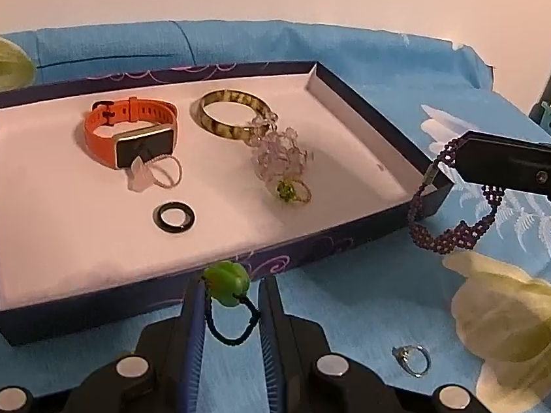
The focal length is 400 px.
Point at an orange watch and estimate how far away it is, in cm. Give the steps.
Location: (147, 142)
Edge pixels: (85, 138), (177, 126)
Size in pixels = √((177 - 85)² + (138 - 126)²) = 93 px
Real size ≈ 6.2 cm
Depth = focal length · real size / size in pixels = 400 · 6.2 / 93 = 26.7 cm
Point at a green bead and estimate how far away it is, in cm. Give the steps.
Location: (226, 280)
Edge pixels: (217, 262), (238, 304)
Size in pixels = √((238 - 217)² + (304 - 262)²) = 47 px
Real size ≈ 1.5 cm
Depth = focal length · real size / size in pixels = 400 · 1.5 / 47 = 12.8 cm
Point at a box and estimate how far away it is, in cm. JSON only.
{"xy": [74, 254], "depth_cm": 20.3}
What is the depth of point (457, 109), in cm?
43.2
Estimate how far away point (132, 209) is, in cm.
23.4
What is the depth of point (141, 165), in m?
0.247
